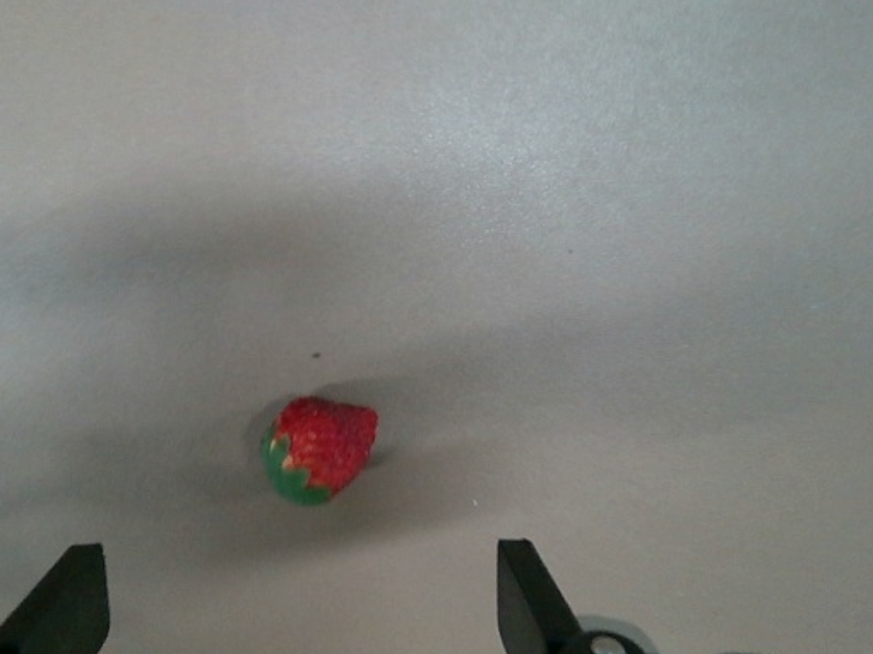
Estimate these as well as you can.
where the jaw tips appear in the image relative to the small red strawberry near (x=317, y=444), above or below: below
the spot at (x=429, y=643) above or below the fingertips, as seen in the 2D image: below
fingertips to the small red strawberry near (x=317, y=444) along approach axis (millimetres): 41
